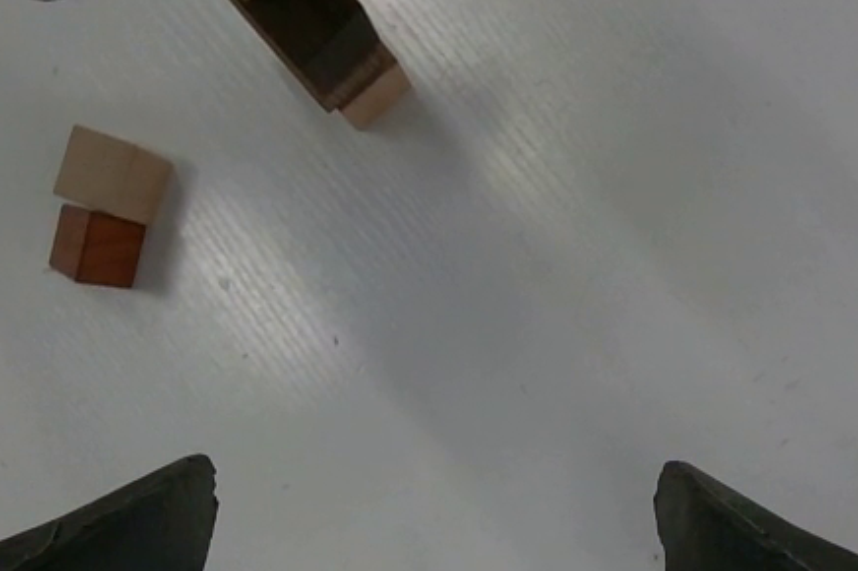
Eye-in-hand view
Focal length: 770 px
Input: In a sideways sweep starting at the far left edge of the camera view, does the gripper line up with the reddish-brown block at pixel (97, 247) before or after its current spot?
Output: before
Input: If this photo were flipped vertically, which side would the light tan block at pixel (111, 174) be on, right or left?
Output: left
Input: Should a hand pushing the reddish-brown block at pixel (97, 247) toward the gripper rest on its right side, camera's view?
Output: no
